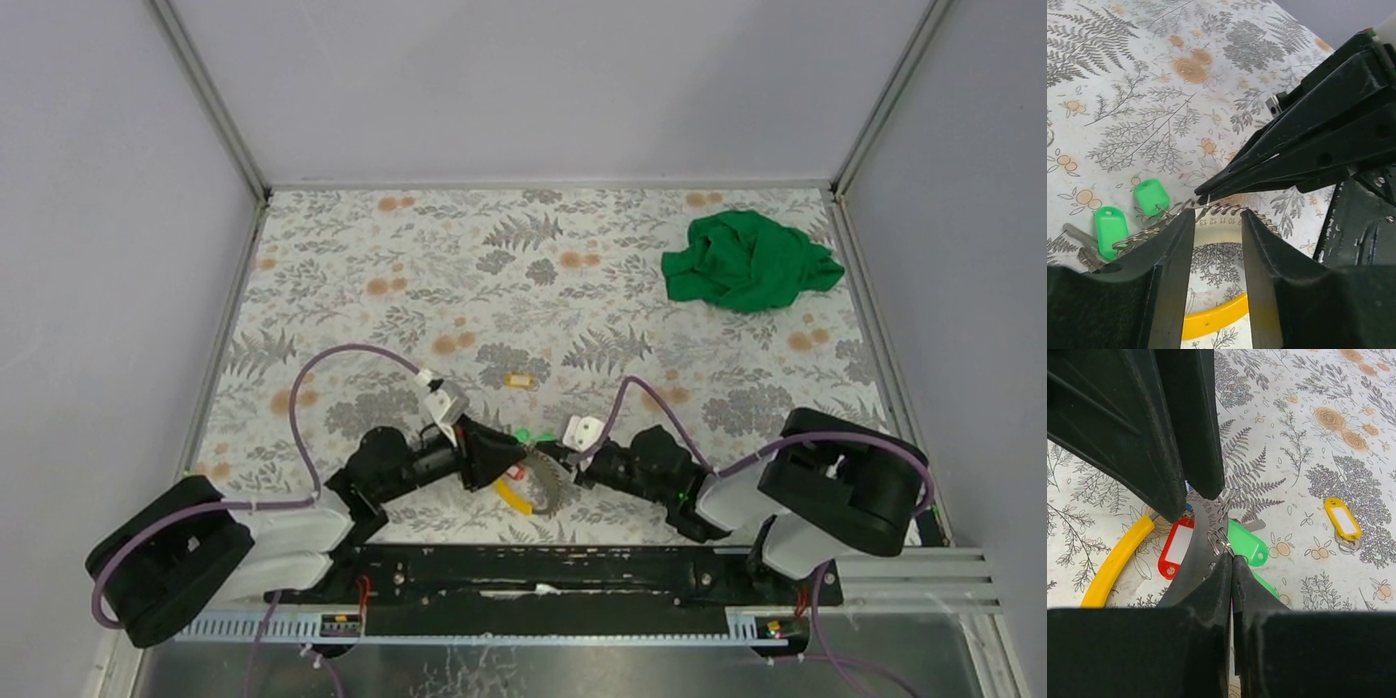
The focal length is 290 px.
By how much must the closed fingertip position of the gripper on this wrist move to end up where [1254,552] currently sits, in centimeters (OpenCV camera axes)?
(2.0, 0.2, 7.1)

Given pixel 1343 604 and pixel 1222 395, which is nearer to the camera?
pixel 1343 604

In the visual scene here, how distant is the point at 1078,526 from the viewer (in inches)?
8.40

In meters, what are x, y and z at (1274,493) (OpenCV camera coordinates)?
(0.050, -0.028, 0.264)

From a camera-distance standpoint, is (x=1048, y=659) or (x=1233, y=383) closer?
(x=1048, y=659)

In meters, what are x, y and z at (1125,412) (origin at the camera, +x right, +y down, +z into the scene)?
(-0.035, -0.041, 0.106)

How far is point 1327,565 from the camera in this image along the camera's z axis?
9.24 inches

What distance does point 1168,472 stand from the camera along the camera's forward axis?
0.110 m

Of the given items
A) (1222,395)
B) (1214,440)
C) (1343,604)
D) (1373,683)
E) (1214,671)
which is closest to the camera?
(1373,683)

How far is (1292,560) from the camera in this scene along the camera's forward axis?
231mm

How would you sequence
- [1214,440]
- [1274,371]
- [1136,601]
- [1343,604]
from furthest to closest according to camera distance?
[1274,371] → [1343,604] → [1136,601] → [1214,440]

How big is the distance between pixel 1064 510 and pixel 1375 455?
0.320 meters

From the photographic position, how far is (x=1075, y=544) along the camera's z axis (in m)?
0.206

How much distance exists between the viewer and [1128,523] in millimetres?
222

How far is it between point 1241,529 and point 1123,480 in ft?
0.401

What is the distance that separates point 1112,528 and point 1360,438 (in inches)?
11.50

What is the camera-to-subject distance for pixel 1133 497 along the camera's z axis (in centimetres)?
23.4

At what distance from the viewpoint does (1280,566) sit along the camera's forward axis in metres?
0.227

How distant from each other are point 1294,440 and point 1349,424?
0.090 meters

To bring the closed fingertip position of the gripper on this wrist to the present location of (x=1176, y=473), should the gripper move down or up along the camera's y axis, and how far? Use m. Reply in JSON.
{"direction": "up", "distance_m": 0.040}

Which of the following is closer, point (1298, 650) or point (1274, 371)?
point (1298, 650)

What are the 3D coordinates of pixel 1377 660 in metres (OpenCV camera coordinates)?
(0.017, 0.015, 0.030)

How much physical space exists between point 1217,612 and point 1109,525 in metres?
0.167

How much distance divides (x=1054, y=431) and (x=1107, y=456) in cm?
2.3

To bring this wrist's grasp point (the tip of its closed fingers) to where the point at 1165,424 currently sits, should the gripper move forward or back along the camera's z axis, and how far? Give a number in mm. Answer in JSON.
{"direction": "back", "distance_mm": 44}

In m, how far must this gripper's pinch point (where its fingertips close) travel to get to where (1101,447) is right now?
0.081

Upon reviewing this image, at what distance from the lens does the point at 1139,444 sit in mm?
109
